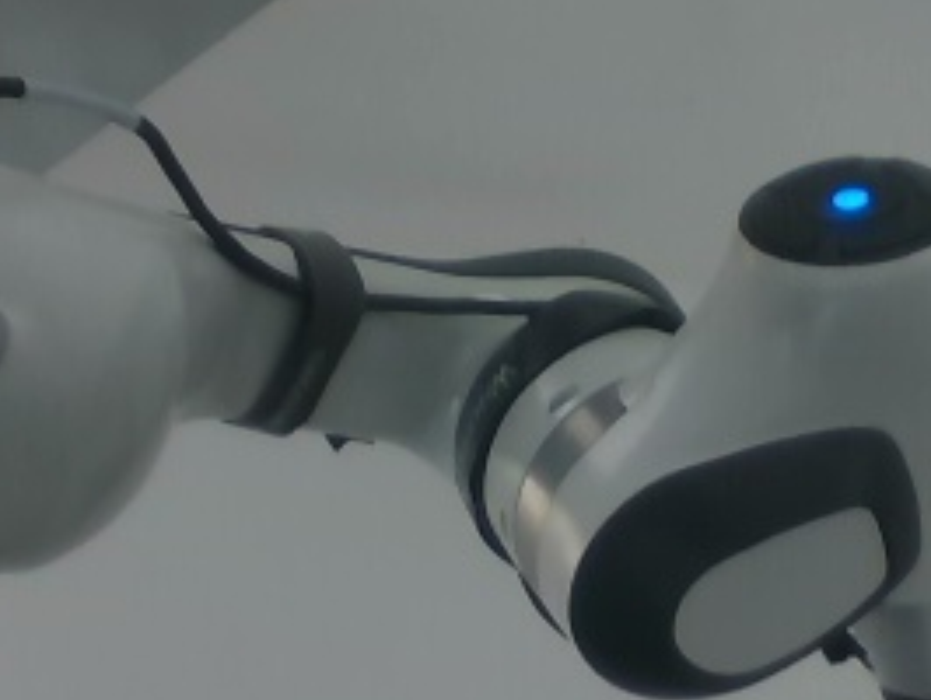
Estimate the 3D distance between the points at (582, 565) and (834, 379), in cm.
9.2
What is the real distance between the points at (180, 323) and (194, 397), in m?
0.092
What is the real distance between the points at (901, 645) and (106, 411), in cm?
29.6
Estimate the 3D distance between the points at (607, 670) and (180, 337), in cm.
17.4
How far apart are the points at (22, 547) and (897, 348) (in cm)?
25.6
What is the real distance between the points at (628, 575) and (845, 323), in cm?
9.7
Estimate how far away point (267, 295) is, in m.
0.653
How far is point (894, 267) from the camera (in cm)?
61.2
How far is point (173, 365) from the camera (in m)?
0.555
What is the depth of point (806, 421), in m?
0.624
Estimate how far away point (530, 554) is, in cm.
65.2
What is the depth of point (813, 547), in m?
0.621
